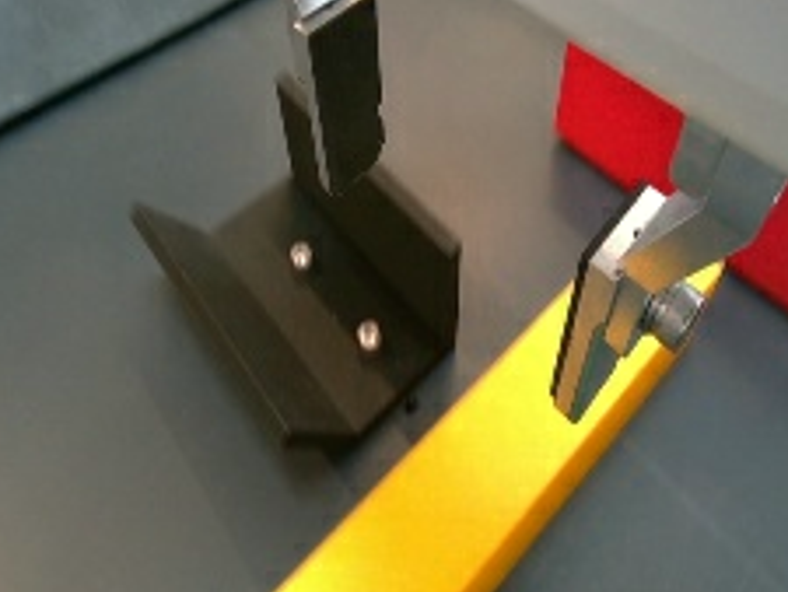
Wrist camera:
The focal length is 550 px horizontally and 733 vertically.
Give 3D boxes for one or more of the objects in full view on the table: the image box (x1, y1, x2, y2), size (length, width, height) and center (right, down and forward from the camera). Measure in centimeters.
black metal bracket: [133, 81, 459, 445], [11.8, 8.4, 4.9], [-4.3, 0.1, 24.1] cm

